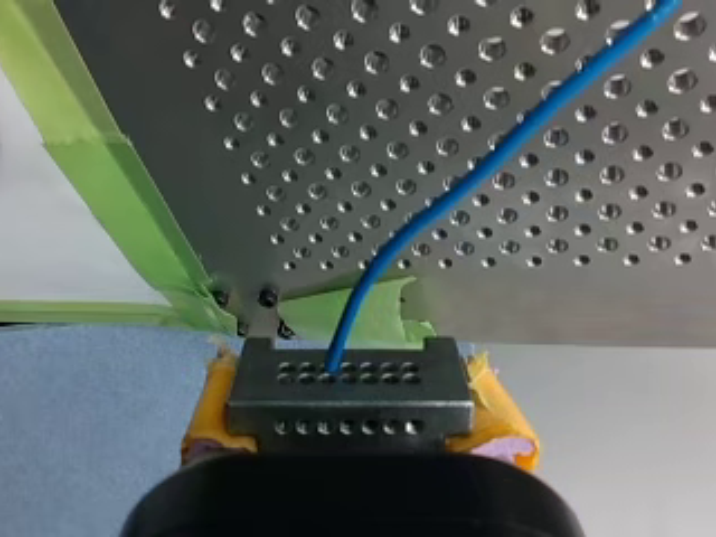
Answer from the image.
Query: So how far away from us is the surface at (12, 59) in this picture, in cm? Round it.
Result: around 28 cm
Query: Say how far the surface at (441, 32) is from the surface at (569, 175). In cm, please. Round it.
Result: around 8 cm
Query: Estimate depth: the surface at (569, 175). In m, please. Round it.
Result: around 0.27 m
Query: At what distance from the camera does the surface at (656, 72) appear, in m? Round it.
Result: around 0.23 m
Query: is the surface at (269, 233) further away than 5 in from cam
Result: yes
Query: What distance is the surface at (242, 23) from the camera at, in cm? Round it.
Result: around 24 cm
